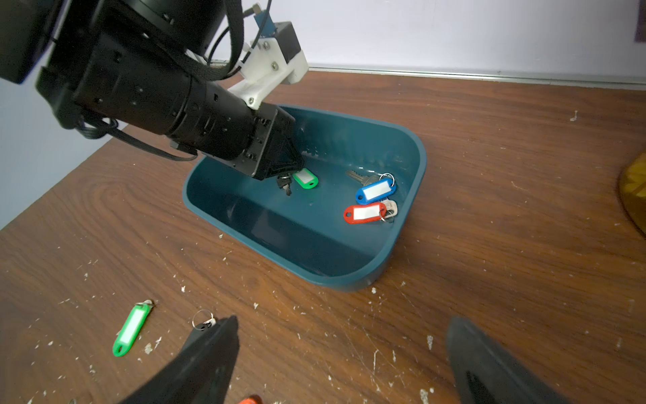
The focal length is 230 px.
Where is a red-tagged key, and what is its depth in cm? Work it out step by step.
Location: (360, 213)
Endpoints: (344, 216), (386, 210)
Apparent size = √((386 - 344)² + (216 - 210)²) = 42 px
Physical size ≈ 4.9 cm
Distance = focal length · physical size / apparent size = 230 · 4.9 / 42 = 26.8 cm
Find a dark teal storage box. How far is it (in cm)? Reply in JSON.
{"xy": [294, 229], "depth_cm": 27.6}
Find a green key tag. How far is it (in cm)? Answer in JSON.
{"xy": [140, 312], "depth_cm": 25.8}
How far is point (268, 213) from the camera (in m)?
0.299
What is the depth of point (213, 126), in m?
0.185
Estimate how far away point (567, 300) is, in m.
0.182
